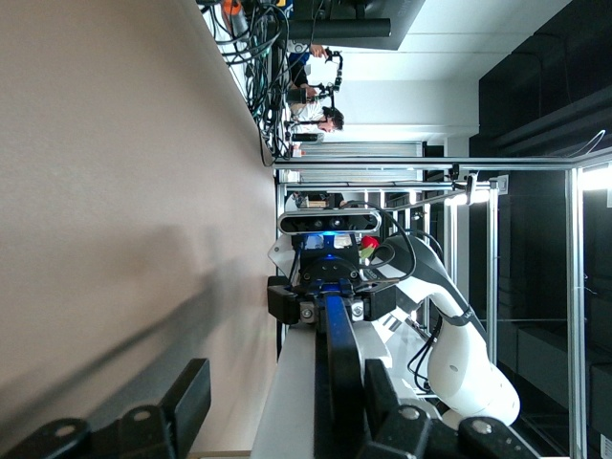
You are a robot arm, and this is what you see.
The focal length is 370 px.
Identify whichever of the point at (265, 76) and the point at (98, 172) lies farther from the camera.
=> The point at (265, 76)
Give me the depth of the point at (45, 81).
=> 18.7 centimetres
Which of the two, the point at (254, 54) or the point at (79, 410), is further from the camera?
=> The point at (254, 54)
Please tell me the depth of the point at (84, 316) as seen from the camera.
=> 21.7 centimetres
